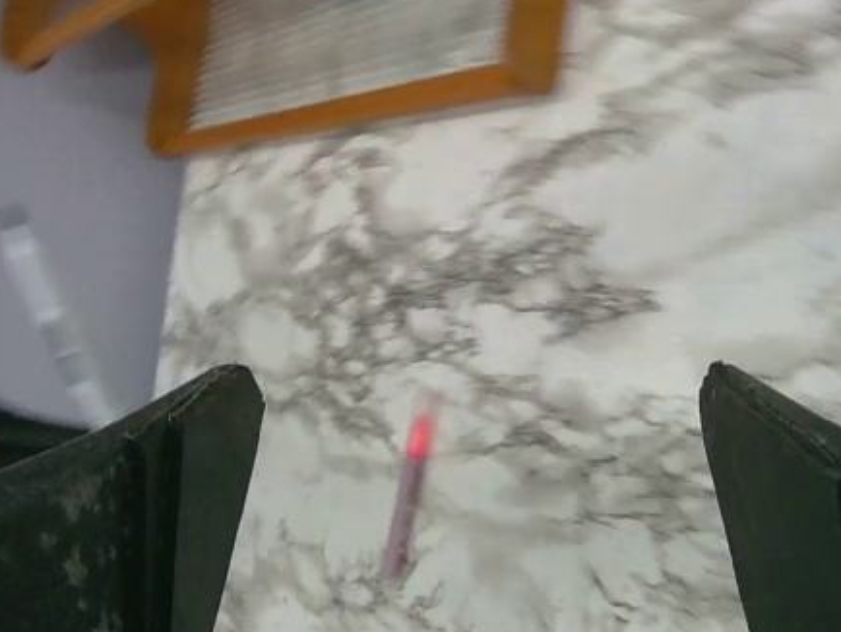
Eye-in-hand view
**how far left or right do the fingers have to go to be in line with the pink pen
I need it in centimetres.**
left 4.5

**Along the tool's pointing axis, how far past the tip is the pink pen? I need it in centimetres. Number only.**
14.5

